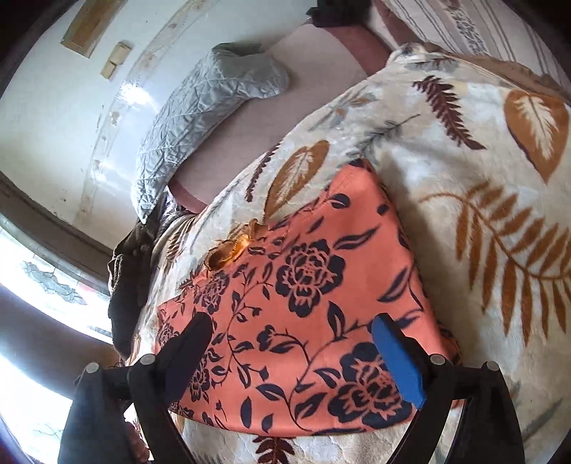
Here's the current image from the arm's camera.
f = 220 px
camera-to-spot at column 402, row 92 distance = 10.3 inches
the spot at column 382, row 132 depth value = 9.9 inches
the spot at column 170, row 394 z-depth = 2.4 inches
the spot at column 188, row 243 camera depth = 23.0 inches
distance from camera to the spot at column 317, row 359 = 6.2 inches
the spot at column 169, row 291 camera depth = 20.5 inches
